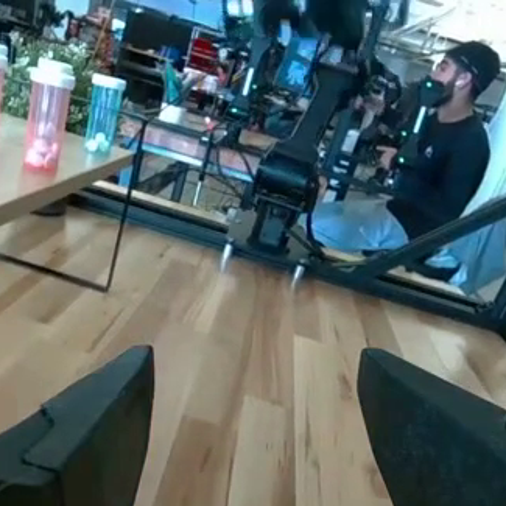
Should a person facing the camera turn right to look at the pink medicine bottle at x=52, y=80? -> yes
Would shoving the pink medicine bottle at x=52, y=80 leftward bring it closer to the middle of the picture? -> no
